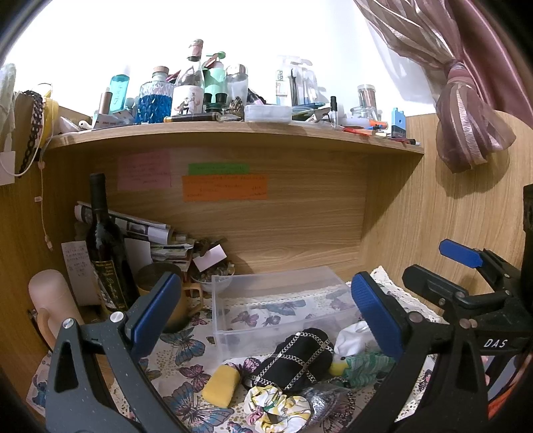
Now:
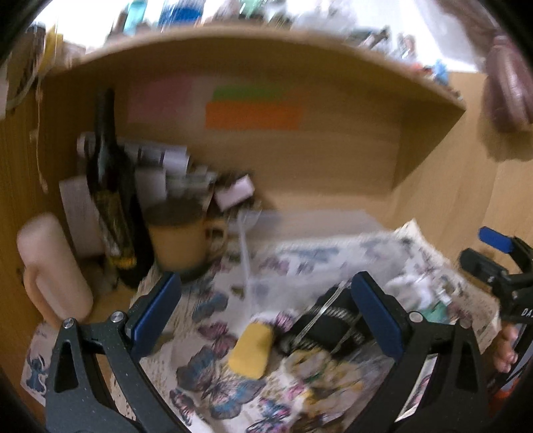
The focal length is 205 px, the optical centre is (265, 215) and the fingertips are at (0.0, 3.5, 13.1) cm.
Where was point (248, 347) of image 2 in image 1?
[218, 382]
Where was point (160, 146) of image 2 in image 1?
[144, 219]
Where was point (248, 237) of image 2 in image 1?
[222, 295]
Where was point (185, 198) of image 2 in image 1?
[167, 263]
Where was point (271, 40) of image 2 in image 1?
[226, 134]
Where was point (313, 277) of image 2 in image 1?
[279, 328]
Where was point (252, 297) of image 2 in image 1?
[223, 345]
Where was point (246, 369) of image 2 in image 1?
[216, 399]
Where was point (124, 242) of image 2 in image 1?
[119, 298]
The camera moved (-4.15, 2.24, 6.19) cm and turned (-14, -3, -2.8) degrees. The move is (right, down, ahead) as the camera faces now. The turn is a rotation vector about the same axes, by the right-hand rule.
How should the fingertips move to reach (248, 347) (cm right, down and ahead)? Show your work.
Match in image 1: (218, 382)
Lens distortion: too large to triangulate
Depth ≈ 18.1 cm
Right of the camera ≈ -1.8 cm
Down from the camera ≈ 13.7 cm
From the fingertips = (right, down, depth) - fingertips = (-1.8, 13.7, 18.1) - (0.0, 3.5, 13.1) = (-1.8, 10.2, 5.0) cm
Would the fingertips close on that exact spot? no
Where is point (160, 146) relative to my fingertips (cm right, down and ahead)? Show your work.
Match in image 1: (144, 219)
Lens distortion: too large to triangulate
Depth ≈ 27.3 cm
Right of the camera ≈ -16.2 cm
Down from the camera ≈ -10.7 cm
From the fingertips = (right, down, depth) - fingertips = (-16.2, -10.7, 27.3) - (0.0, 3.5, 13.1) = (-16.2, -14.2, 14.2) cm
Would the fingertips close on that exact spot? no
